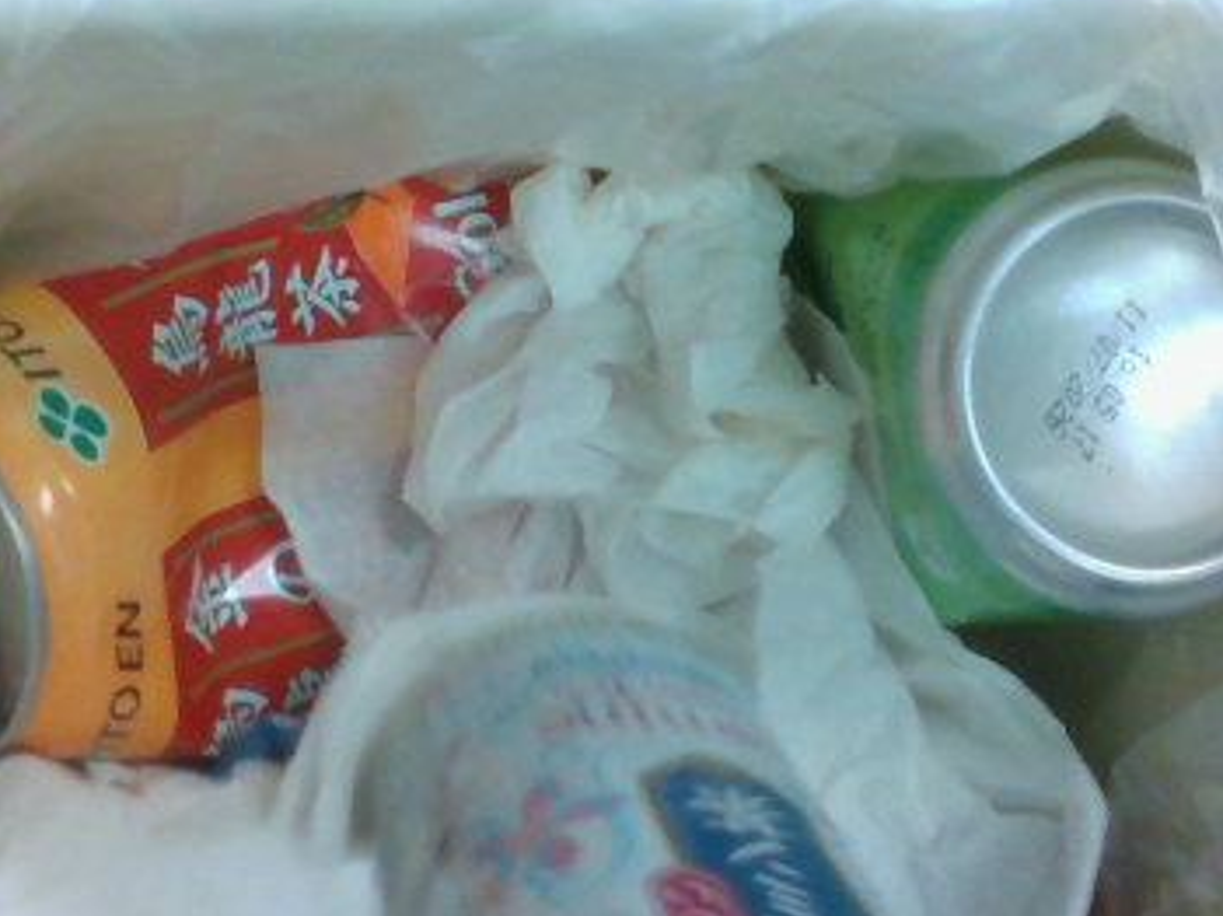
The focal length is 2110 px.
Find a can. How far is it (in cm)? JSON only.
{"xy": [1084, 417], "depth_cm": 29.1}
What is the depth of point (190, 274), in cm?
33.7
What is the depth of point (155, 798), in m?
0.324
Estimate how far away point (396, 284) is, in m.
0.352
